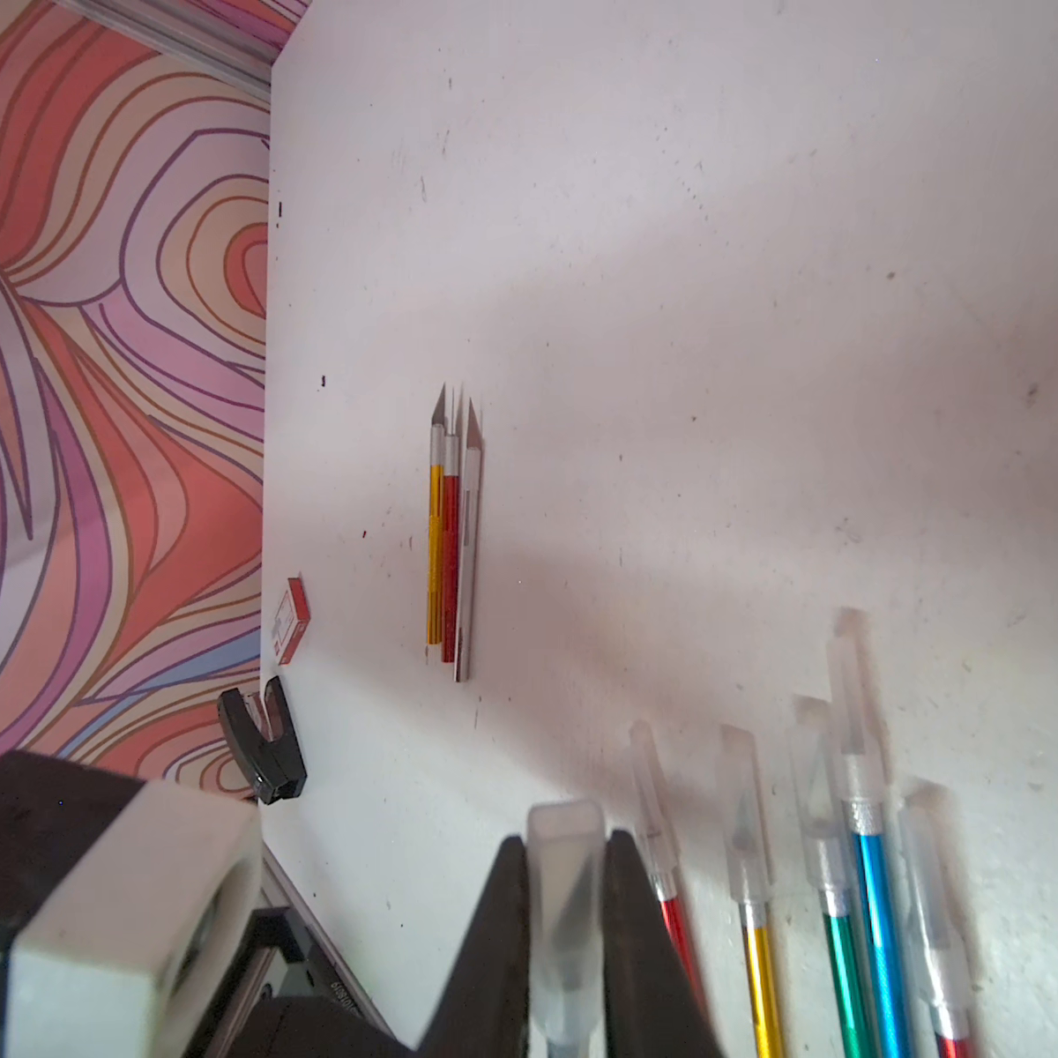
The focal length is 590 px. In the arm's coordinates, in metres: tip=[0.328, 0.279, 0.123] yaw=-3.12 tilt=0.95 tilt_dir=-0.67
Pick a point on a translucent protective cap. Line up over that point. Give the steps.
Translucent protective cap: at (740, 787)
Where the gripper would land: (847, 748)
Error right in the picture: about -0.038 m
Error up in the picture: about -0.020 m
Picture right, in the arm's axes = (cos(yaw), sin(yaw)) = (cos(-3.12), sin(-3.12)) = (-1.000, -0.022)
Picture up, in the arm's axes = (-sin(yaw), cos(yaw)) = (0.022, -1.000)
Move = error right * picture right + error up * picture up = -0.038 * (-1.000, -0.022) + (-0.020) * (0.022, -1.000) = (0.038, 0.021) m
Goal = tip + move = (0.328, 0.279) + (0.038, 0.021) = (0.366, 0.300) m
Length of the move = sqrt(0.038^2 + 0.021^2) = 0.043 m
Lined up already (within 0.02 m)? 0.043 >= 0.02, so no
